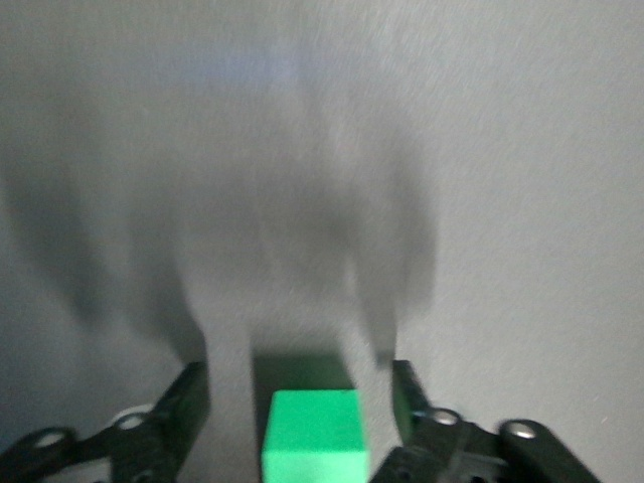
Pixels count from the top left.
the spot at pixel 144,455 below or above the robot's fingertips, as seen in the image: below
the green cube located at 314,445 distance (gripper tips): 3.3 centimetres
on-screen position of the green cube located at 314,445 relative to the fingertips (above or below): below
